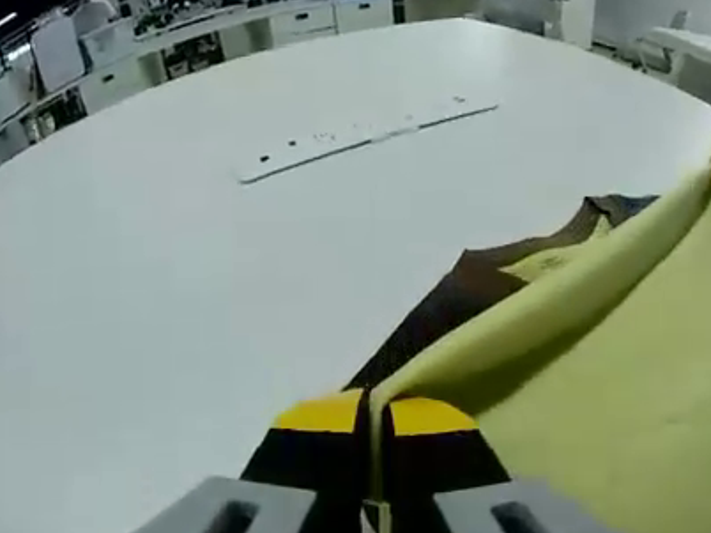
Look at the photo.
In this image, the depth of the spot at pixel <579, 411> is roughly 12.7 centimetres.
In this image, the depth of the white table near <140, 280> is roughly 23.3 centimetres.
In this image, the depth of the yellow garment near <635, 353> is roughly 13.9 centimetres.
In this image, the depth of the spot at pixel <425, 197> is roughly 26.1 centimetres.
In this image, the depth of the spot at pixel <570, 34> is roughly 306.0 centimetres.
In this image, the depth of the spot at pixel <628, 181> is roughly 24.8 centimetres.
